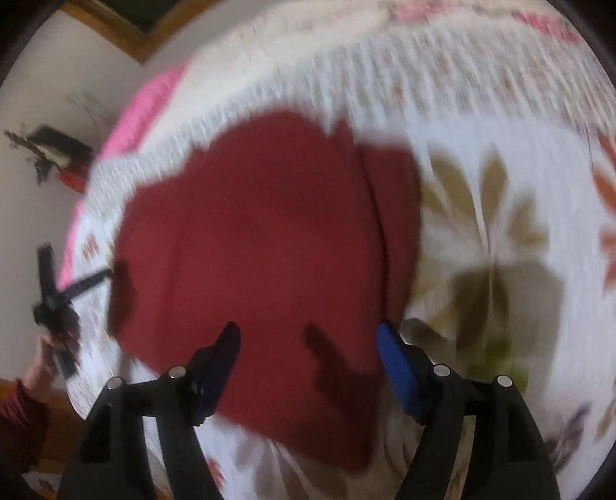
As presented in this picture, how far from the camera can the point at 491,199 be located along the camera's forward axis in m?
0.098

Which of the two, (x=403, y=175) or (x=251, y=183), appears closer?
(x=403, y=175)

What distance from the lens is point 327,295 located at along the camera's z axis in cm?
15.2

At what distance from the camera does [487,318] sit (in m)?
0.099

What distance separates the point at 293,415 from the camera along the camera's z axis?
0.482 ft

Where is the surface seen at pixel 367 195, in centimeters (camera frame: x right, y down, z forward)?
(3.8, -4.2, 14.4)

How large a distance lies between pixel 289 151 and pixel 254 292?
12.2cm

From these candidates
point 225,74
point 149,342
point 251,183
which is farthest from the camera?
point 225,74

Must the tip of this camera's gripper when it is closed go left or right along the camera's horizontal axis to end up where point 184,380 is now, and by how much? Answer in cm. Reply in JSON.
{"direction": "left", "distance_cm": 4.5}

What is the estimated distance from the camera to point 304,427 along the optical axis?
0.463 ft

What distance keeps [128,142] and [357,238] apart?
730 mm

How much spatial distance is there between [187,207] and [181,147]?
0.151 m

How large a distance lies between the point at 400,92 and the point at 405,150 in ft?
0.182

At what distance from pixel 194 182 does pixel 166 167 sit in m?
0.123

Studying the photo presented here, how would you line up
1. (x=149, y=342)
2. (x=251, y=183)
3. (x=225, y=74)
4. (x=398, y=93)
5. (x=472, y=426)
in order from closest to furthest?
(x=472, y=426)
(x=398, y=93)
(x=251, y=183)
(x=149, y=342)
(x=225, y=74)

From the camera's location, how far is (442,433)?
4.5 centimetres

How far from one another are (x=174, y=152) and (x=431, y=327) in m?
0.430

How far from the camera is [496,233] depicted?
97mm

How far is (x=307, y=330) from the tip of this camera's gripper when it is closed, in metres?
0.028

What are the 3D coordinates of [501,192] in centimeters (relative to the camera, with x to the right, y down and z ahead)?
(10.8, -3.9, 9.5)

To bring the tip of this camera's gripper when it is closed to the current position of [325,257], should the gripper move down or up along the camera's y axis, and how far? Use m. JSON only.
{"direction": "up", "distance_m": 0.039}

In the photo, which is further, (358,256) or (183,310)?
(183,310)

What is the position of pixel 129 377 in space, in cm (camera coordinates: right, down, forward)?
(-30.4, 19.6, 27.8)

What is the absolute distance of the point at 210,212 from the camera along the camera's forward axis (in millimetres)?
233

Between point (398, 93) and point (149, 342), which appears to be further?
point (149, 342)

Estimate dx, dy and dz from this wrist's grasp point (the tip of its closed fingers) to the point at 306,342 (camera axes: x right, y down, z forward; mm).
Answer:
(-2, 18, 25)

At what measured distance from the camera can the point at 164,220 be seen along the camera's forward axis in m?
0.279
